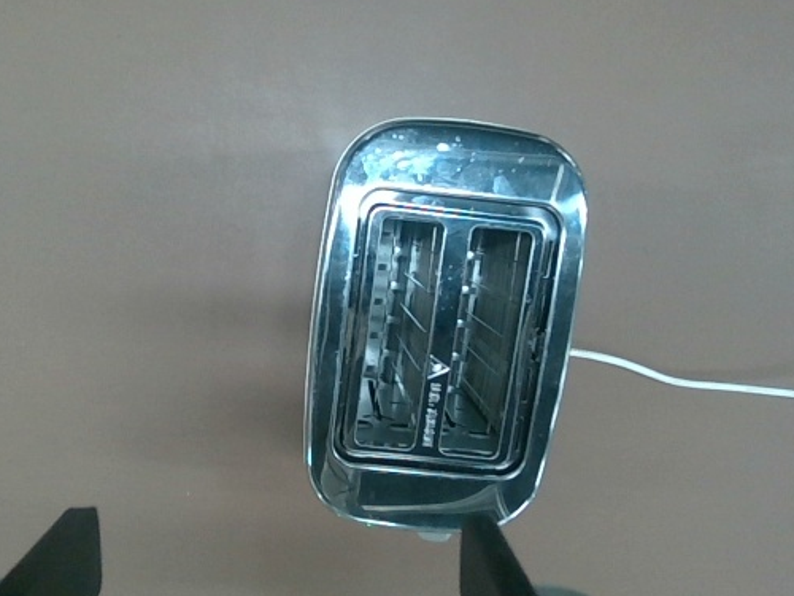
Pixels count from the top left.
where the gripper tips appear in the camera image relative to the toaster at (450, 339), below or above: below
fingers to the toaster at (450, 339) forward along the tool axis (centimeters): 20.4
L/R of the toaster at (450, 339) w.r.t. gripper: right
